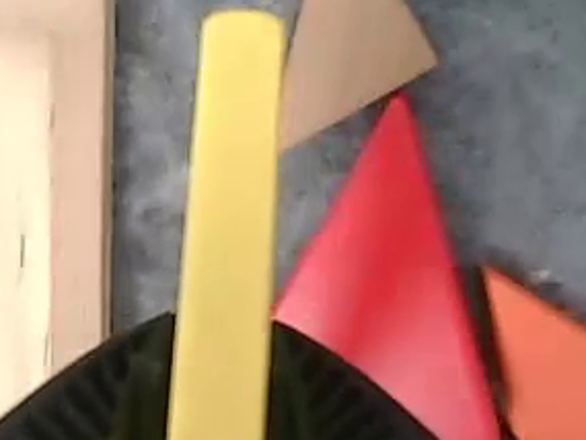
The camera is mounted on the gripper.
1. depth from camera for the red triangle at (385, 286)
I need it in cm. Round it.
17 cm
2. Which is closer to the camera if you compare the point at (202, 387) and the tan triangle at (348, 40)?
the point at (202, 387)
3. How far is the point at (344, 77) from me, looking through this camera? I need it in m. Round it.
0.16 m
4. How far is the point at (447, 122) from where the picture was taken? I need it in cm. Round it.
17 cm
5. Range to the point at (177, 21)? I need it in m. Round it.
0.16 m
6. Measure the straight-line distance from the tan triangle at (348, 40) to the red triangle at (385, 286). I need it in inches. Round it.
2 in
